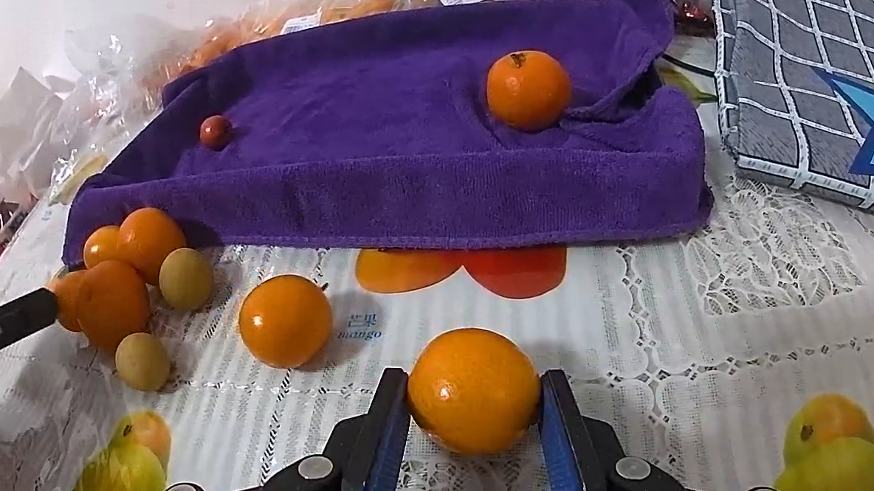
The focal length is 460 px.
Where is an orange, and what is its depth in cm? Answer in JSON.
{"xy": [471, 385], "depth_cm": 10.3}
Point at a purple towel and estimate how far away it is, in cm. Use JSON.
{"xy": [364, 138], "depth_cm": 24.1}
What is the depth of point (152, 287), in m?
0.19
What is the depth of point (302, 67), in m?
0.33
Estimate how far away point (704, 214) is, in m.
0.17
